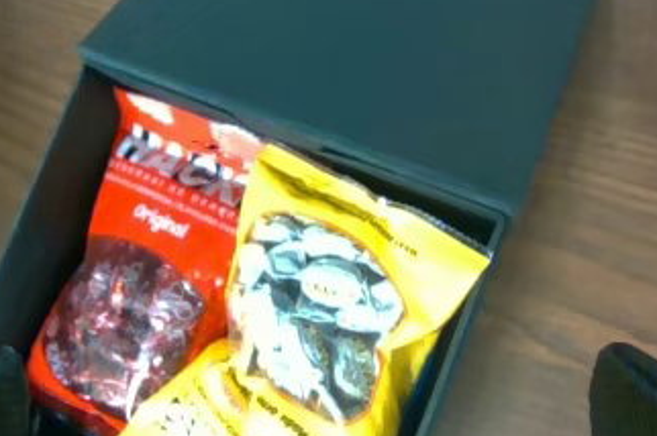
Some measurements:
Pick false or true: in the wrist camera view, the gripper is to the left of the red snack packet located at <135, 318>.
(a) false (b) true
a
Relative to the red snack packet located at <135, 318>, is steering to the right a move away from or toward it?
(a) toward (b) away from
b
